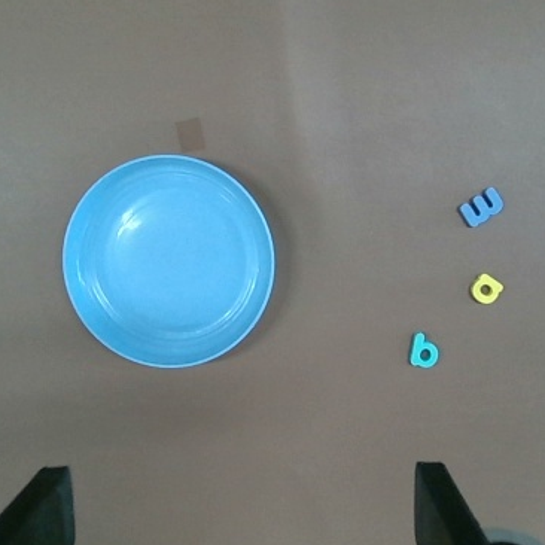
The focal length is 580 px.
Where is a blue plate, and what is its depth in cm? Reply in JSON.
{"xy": [167, 243], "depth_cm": 55.2}
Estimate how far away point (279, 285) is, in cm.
55.4
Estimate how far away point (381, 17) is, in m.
0.530
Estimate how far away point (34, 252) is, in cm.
56.4
